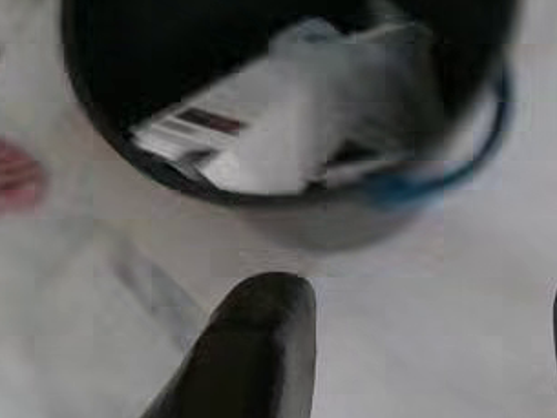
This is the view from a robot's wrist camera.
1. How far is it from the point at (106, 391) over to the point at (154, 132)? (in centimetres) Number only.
31.7
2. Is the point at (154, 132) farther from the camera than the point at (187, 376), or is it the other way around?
point at (154, 132)
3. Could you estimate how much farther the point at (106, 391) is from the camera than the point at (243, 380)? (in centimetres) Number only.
63.6
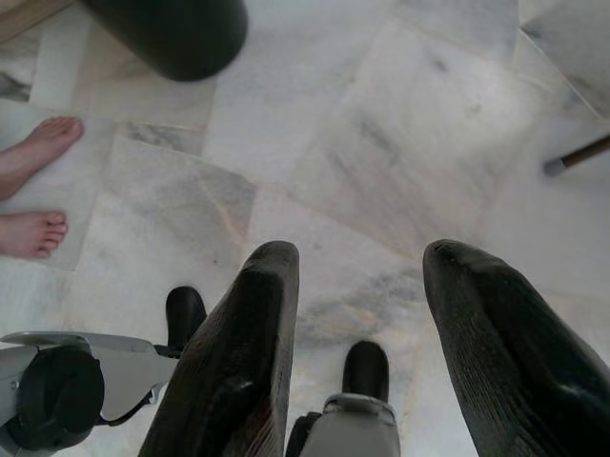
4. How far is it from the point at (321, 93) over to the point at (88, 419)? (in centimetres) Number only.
59.6
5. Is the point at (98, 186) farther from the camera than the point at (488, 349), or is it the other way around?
point at (98, 186)
